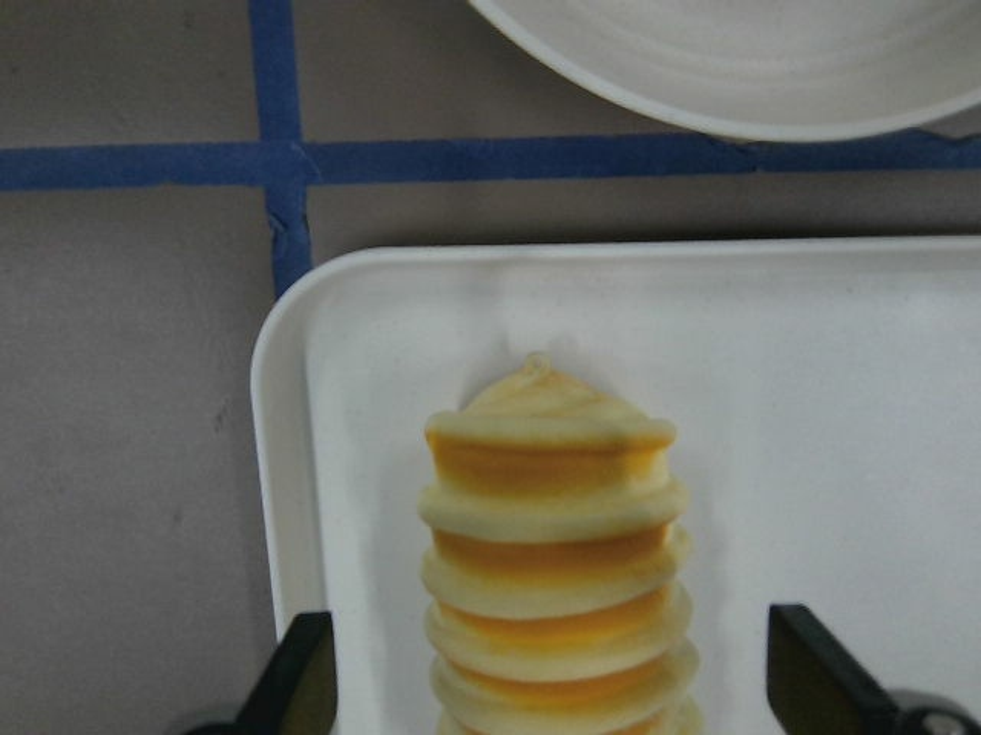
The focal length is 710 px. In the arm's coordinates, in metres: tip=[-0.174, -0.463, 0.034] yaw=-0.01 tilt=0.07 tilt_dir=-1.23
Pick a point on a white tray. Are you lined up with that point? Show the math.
White tray: at (813, 366)
Where the gripper would land: (546, 623)
Offset right in the image: about 0.072 m
Offset up in the image: about 0.051 m
Image right, in the arm's axes = (cos(yaw), sin(yaw)) = (cos(-0.01), sin(-0.01)) = (1.000, -0.010)
Image up, in the arm's axes = (-sin(yaw), cos(yaw)) = (0.010, 1.000)
Move = offset right * image right + offset up * image up = 0.072 * (1.000, -0.010) + 0.051 * (0.010, 1.000) = (0.073, 0.050) m
Target = tip + move = (-0.174, -0.463) + (0.073, 0.050) = (-0.101, -0.413) m
Distance to move = sqrt(0.073^2 + 0.050^2) = 0.088 m
Lined up (within 0.02 m)? 0.088 >= 0.02, so no
